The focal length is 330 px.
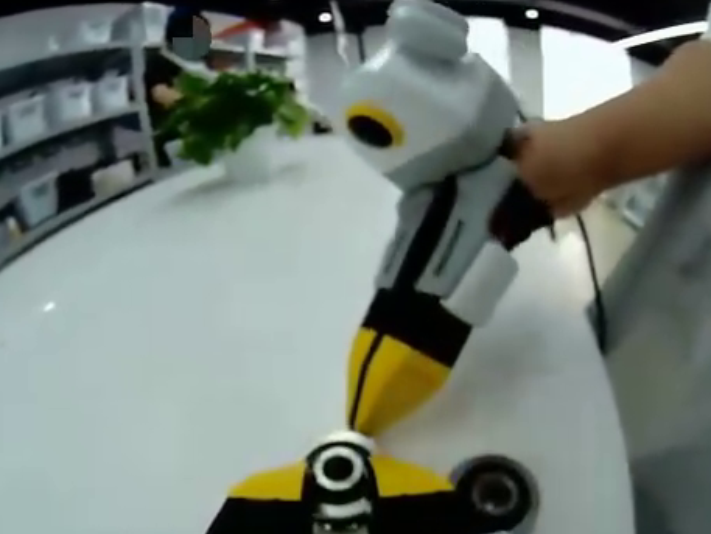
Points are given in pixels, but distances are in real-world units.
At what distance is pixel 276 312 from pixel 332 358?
0.072m

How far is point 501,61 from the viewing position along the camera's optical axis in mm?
3918

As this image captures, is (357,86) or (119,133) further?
(119,133)

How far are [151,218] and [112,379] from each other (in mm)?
492

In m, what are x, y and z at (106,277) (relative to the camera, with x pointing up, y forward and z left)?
(-0.003, 0.345, 0.324)

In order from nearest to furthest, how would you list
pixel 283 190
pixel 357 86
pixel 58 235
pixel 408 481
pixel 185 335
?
pixel 408 481
pixel 357 86
pixel 185 335
pixel 283 190
pixel 58 235

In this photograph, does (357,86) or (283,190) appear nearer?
(357,86)

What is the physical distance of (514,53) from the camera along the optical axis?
12.449 feet

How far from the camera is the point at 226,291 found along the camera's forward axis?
0.283 meters

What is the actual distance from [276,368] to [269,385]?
1.5 centimetres

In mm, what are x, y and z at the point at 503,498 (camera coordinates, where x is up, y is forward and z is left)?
(-85, 94, -59)

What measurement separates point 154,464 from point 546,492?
197 millimetres

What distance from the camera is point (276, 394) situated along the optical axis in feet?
0.571

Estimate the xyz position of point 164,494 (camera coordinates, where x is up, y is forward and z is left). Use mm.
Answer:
(-107, 112, 92)

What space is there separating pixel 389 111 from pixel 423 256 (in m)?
0.072

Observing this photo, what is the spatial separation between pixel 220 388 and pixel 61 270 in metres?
0.492

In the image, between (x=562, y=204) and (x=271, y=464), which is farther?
(x=562, y=204)

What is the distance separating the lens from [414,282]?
0.162m

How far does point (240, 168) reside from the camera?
728mm

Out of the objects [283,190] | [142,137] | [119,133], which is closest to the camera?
[283,190]

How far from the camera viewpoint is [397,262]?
170 millimetres

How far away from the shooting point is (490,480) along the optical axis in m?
0.102

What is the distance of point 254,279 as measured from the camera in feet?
0.986
